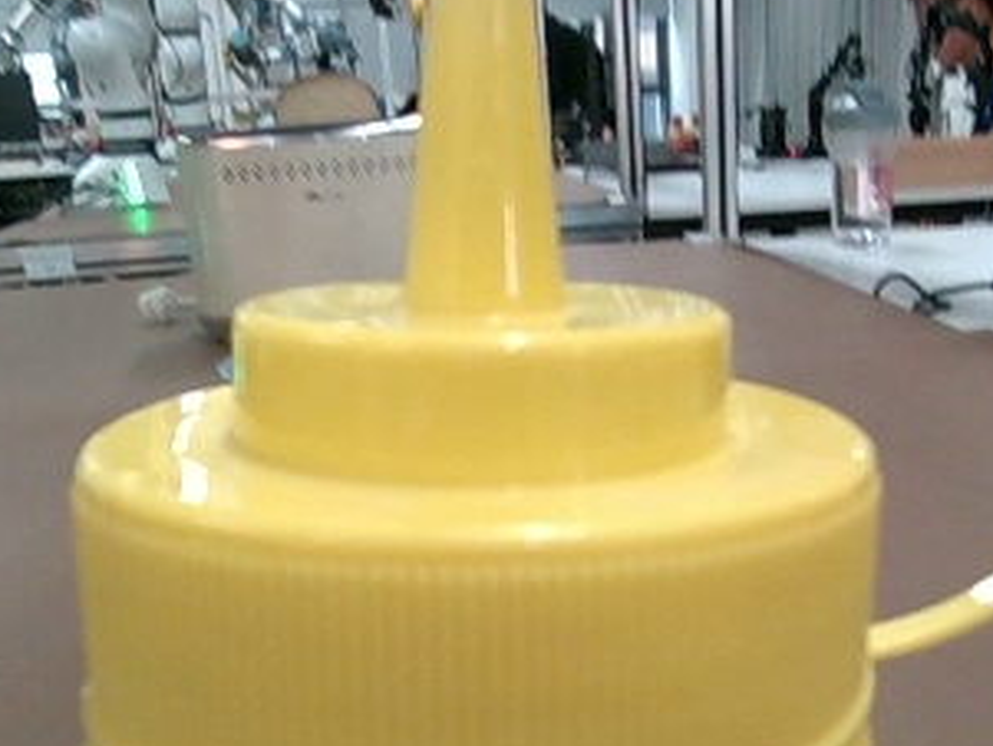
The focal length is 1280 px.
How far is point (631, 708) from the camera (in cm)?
7.4
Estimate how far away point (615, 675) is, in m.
0.07
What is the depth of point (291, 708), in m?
0.07
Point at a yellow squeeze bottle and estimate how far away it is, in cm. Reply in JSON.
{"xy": [476, 605], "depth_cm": 7.1}
